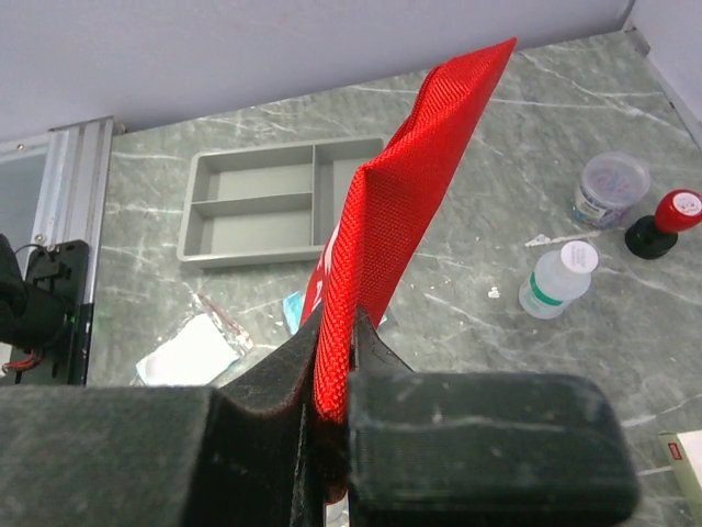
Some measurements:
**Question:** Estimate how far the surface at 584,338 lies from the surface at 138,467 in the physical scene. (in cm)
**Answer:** 44.8

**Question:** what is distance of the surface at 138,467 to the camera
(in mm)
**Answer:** 30

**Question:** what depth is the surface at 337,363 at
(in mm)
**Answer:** 89

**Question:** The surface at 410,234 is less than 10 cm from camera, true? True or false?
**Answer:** False.

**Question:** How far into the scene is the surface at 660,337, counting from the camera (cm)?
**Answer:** 40.2

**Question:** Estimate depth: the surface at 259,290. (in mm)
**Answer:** 468

